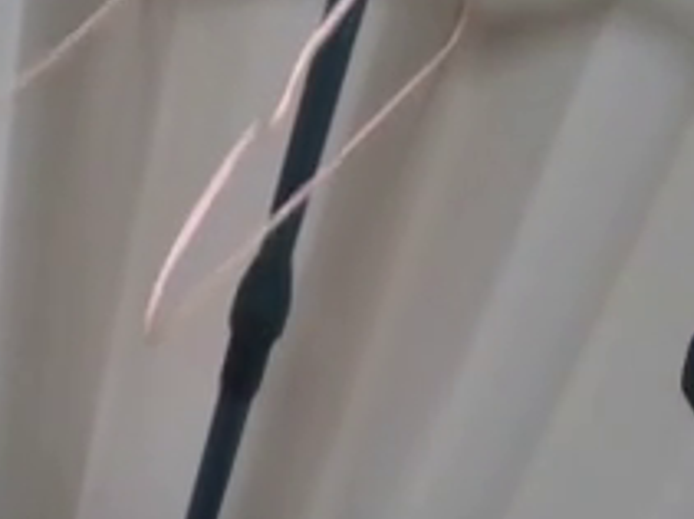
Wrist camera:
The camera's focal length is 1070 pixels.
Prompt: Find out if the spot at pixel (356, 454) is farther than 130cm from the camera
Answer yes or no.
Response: No

